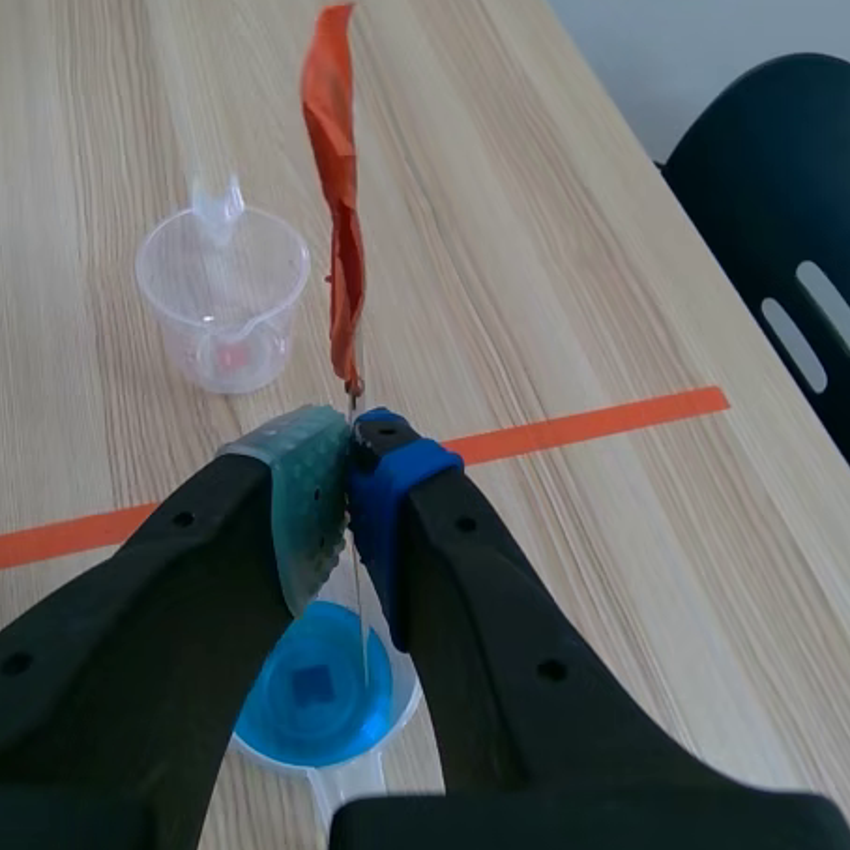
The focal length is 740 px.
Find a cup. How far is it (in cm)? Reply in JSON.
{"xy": [223, 266], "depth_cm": 47.1}
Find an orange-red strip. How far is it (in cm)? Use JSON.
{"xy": [19, 547], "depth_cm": 40.6}
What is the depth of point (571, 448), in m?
0.49
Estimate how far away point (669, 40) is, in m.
1.02
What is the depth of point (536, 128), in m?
0.66
